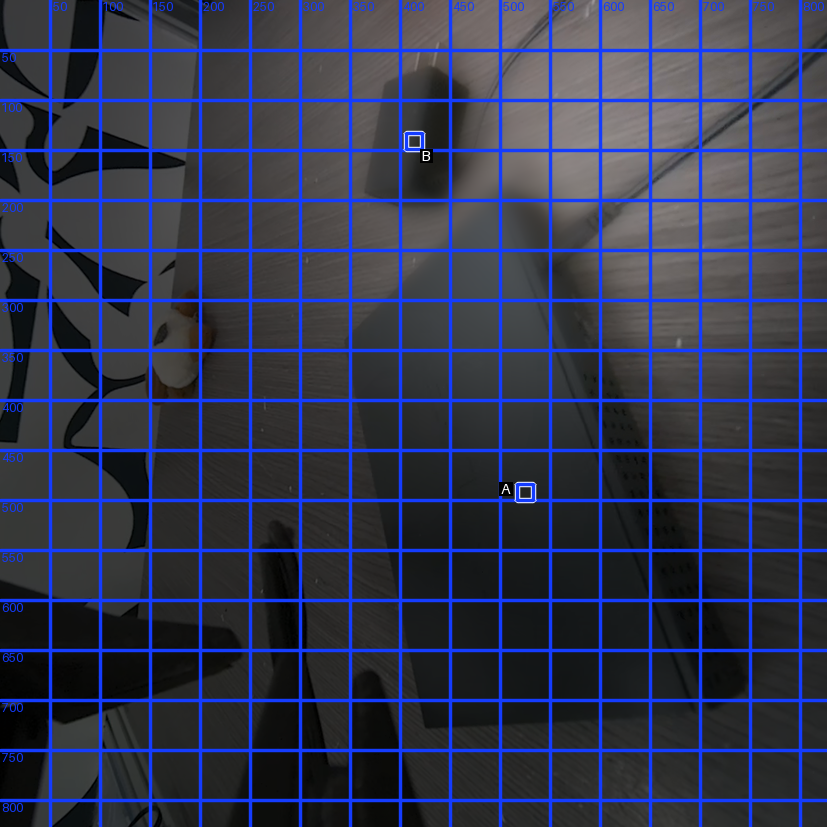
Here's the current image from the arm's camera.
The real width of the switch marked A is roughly 10.3 cm.
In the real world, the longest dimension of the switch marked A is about 15.8 cm.
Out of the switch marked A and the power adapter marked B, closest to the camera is the switch.
